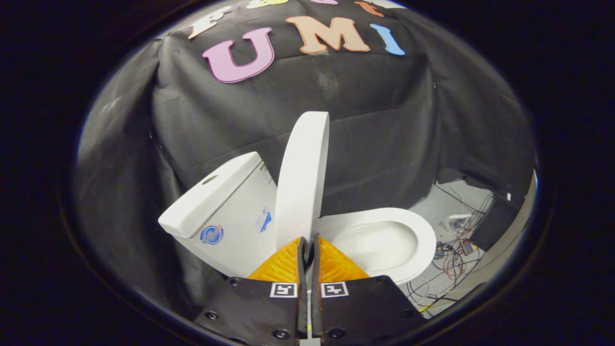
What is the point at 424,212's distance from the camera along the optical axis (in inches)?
32.23

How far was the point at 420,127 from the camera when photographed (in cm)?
70.8

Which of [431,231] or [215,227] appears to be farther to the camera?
[431,231]

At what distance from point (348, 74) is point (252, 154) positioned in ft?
1.79

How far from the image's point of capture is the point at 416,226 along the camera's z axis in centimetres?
37.0

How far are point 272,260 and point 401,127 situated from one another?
2.846ft

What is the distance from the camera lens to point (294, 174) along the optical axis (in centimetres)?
13.4

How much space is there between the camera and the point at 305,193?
0.431ft

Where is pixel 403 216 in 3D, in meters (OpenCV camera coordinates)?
(0.287, 0.130, 0.415)

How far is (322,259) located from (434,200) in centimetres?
117.4

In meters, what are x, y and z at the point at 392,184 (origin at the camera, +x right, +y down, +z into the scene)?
(0.465, 0.032, 0.812)

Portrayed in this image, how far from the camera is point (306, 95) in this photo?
1.784 ft

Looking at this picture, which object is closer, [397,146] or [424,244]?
[424,244]

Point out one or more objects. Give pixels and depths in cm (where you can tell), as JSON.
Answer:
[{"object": "tank", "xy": [218, 206], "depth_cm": 25.1}, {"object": "open bowl", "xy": [375, 245]}, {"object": "seat", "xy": [385, 214], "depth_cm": 44.3}, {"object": "toilet lid", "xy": [302, 178], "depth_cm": 13.3}]

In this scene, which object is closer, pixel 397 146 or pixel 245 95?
pixel 245 95

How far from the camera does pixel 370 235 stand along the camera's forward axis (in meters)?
0.46

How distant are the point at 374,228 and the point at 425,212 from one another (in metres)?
0.67

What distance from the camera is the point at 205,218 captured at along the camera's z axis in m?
0.21
